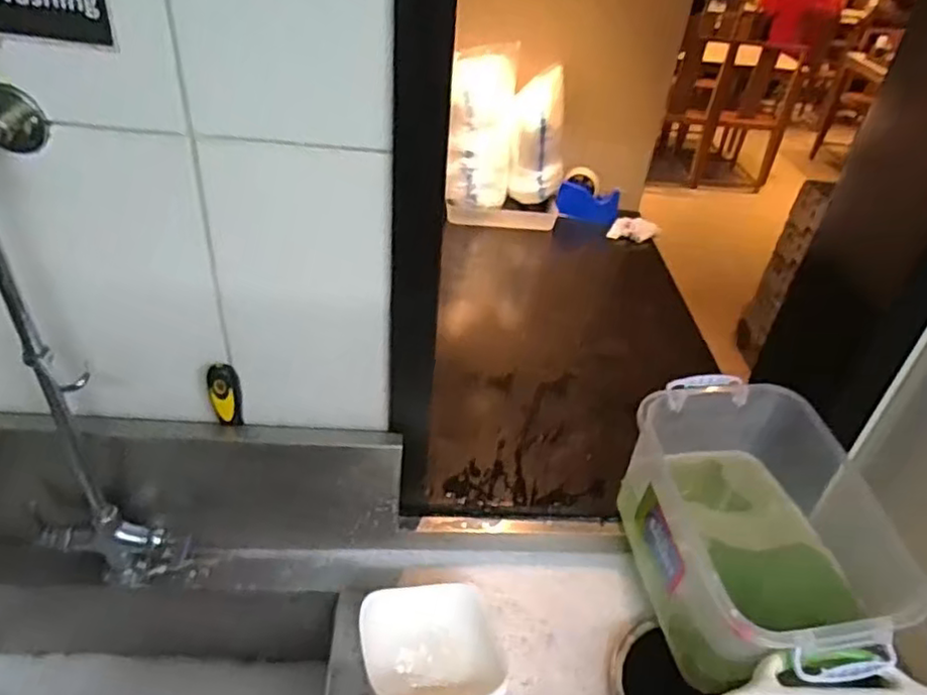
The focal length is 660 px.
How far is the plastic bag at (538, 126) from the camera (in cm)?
157.0
